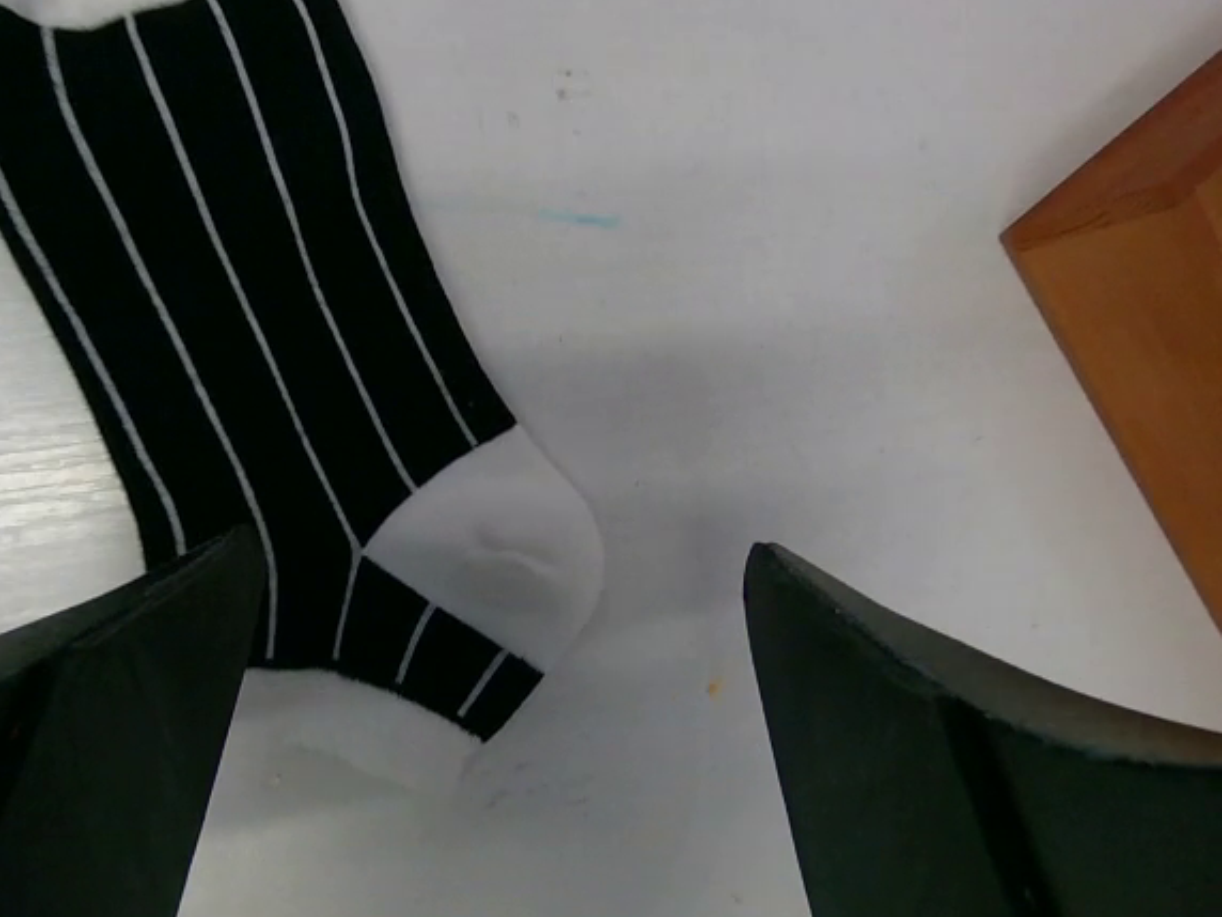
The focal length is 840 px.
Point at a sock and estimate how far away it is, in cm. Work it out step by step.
Pixel: (184, 163)
Edge pixels: (113, 21), (473, 747)
Size in pixels = √((473 − 113)² + (747 − 21)²) = 810 px
True size ≈ 16.9 cm
Distance = focal length × true size / size in pixels = 840 × 16.9 / 810 = 17.5 cm
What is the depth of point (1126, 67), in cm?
24.8
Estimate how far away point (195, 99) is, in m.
0.169
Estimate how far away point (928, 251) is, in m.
0.229
